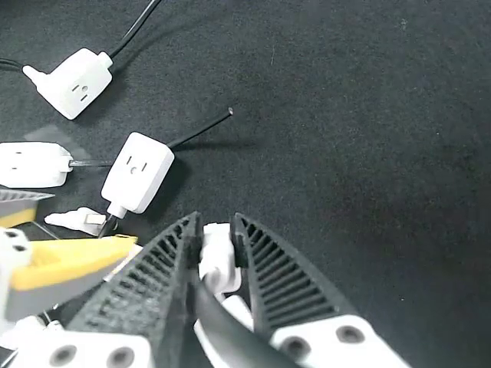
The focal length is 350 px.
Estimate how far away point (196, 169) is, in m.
0.24
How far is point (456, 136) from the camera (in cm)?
22.2
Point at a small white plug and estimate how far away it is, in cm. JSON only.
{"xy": [29, 164], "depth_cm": 24.4}
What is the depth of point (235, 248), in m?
0.12
